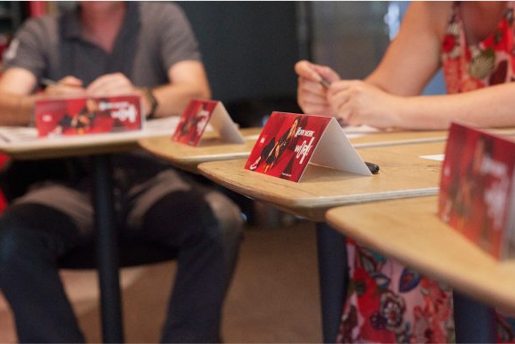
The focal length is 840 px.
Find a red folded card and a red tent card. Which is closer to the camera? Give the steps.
Red folded card: pixel (88, 116), depth ≈ 158.0 cm
Red tent card: pixel (492, 195), depth ≈ 81.4 cm
Depths: 81.4 < 158.0
Answer: red tent card
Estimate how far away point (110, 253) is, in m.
1.58
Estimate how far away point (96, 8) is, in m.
2.02
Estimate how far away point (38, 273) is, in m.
1.55
